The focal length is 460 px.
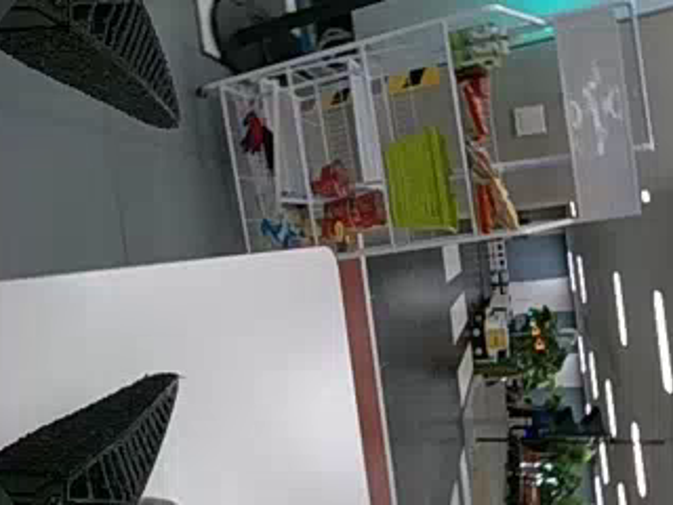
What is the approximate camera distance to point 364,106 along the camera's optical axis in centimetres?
196.7

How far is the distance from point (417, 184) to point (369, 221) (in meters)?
0.231

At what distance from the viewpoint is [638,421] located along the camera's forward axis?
712.4 centimetres

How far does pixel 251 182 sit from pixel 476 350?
7.612 meters

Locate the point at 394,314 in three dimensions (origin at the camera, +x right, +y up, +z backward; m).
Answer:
(0.493, -0.523, -3.825)

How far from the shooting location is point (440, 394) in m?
5.149

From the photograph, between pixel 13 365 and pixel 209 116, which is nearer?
pixel 13 365

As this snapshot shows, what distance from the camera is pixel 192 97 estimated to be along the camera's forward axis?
1662mm

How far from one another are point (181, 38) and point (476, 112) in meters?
1.066

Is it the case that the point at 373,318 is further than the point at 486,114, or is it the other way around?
the point at 373,318

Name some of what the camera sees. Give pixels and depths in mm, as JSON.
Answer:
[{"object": "green basket", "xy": [421, 182], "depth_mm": 1506}]

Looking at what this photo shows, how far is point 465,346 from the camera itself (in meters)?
7.593

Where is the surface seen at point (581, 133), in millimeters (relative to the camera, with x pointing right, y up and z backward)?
(842, 409, -1505)

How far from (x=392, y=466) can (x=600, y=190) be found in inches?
100.24

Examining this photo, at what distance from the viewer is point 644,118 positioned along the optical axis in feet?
5.501

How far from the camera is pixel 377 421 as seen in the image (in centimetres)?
311.3

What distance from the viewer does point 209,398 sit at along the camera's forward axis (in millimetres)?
352

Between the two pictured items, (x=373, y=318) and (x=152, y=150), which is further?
(x=373, y=318)
